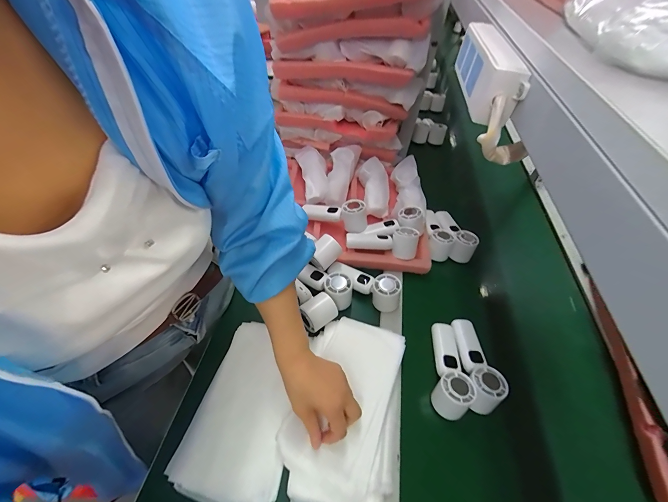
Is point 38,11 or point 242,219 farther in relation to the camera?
point 242,219

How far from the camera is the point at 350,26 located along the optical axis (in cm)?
60.9

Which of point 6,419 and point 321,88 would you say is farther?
point 321,88

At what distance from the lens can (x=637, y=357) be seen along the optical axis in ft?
1.71

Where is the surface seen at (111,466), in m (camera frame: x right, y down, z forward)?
(-0.277, 0.269, 0.370)

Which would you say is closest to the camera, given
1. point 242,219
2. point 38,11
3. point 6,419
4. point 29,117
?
point 38,11

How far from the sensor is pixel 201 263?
1.396 feet

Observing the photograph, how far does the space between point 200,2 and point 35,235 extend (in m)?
0.17

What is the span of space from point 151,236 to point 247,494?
0.36 m

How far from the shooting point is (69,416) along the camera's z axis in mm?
269

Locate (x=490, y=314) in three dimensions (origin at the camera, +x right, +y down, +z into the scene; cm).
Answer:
(31.3, 12.6, 59.2)

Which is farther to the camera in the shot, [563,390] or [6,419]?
[563,390]

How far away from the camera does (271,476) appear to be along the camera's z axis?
401 mm

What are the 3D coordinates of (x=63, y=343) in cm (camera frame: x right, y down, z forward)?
(-20.9, 7.1, 22.9)

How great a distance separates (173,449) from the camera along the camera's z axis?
0.42 m

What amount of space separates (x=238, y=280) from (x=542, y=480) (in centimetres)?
51.8

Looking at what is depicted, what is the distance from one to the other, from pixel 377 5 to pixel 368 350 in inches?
25.69

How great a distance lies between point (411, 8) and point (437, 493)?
33.75 inches

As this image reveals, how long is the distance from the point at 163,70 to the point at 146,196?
9.2 centimetres

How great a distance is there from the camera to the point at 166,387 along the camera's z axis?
19.61 inches

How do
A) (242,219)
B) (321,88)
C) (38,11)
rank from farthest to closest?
1. (321,88)
2. (242,219)
3. (38,11)

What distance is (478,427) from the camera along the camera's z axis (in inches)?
18.89

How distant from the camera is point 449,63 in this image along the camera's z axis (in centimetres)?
197.0
